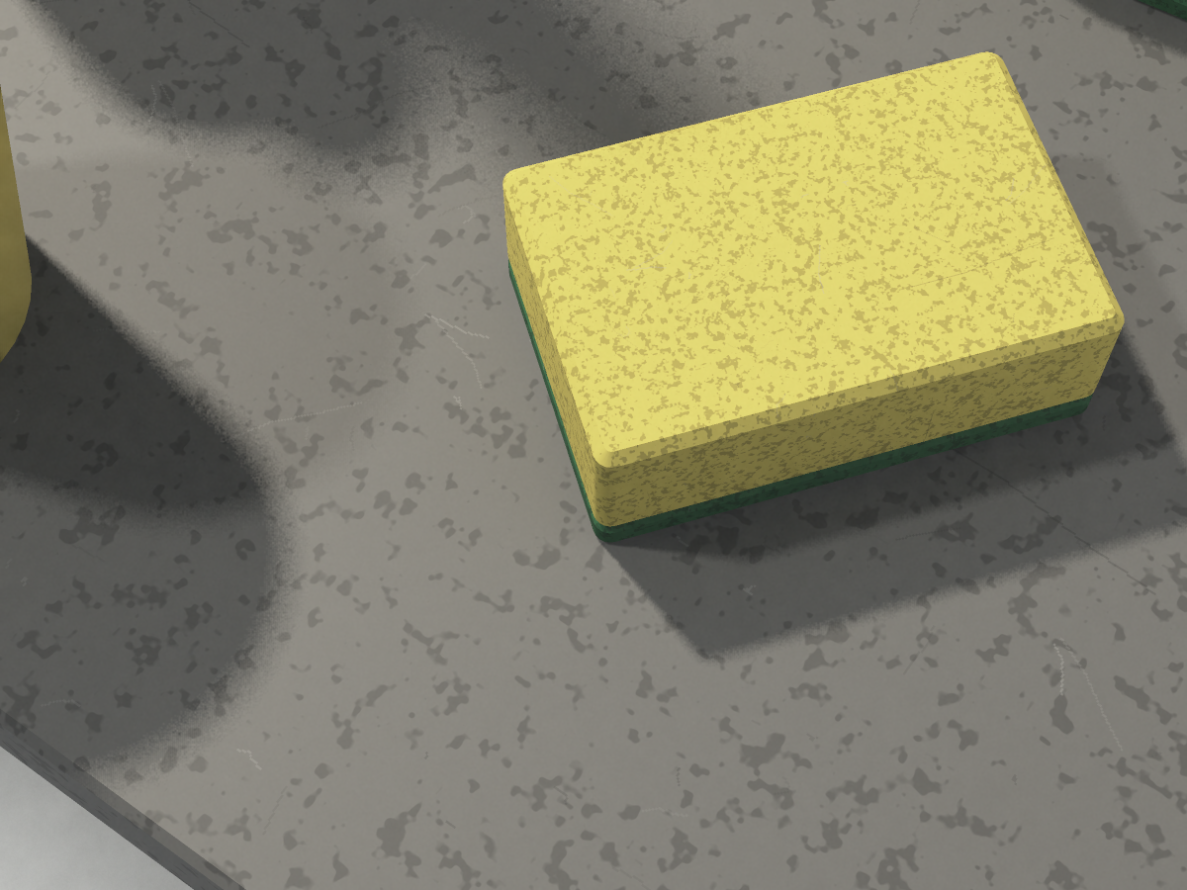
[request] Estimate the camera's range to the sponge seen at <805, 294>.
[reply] 38.0cm
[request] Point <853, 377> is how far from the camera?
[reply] 37.3cm
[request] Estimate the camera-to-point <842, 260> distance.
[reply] 38.3cm
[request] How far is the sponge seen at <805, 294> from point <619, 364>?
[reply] 3.6cm
